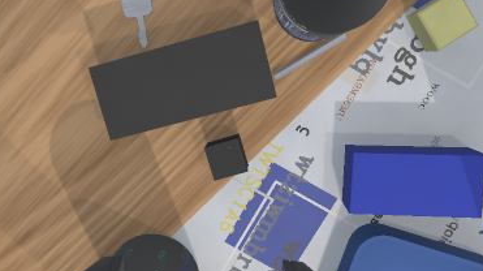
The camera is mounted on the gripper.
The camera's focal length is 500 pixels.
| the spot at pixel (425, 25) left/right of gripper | Right |
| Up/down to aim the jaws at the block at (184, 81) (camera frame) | Up |
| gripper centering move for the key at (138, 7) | Left: 5.0 cm; up: 5.6 cm |
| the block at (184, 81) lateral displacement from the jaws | Left: 1.6 cm |
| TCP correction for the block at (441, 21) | Right: 15.2 cm; up: 4.9 cm |
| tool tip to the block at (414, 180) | 24.7 cm |
